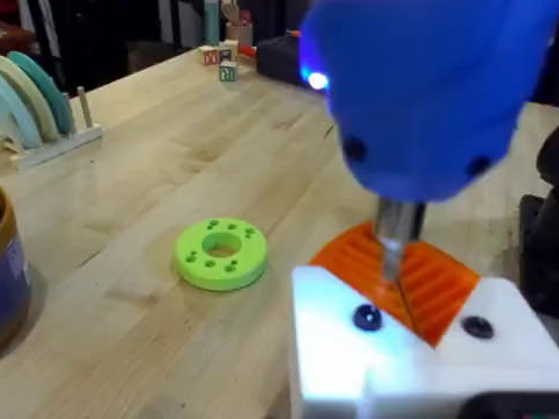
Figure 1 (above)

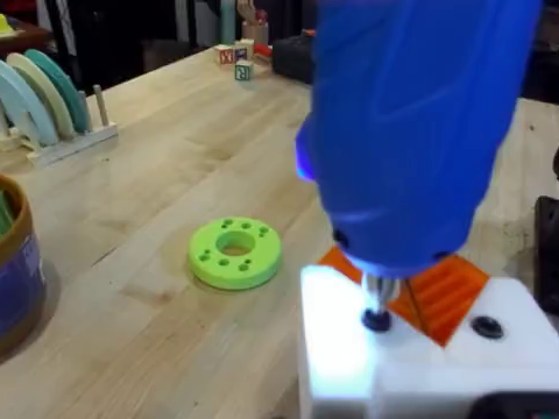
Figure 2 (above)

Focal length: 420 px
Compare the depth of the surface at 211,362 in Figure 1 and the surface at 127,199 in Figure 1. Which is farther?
The surface at 127,199 in Figure 1
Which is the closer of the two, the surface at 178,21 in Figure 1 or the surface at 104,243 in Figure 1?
The surface at 104,243 in Figure 1
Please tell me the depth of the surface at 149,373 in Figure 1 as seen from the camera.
31.1 centimetres
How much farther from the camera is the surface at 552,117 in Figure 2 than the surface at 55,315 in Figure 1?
41.9 centimetres
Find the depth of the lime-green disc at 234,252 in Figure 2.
41.9 centimetres
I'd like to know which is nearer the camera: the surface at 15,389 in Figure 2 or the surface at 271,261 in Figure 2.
The surface at 15,389 in Figure 2
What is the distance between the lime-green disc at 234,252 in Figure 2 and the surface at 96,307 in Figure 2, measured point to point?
13.1 centimetres
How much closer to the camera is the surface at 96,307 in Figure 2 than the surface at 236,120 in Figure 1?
32.3 centimetres
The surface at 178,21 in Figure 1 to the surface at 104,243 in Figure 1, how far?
154.3 centimetres
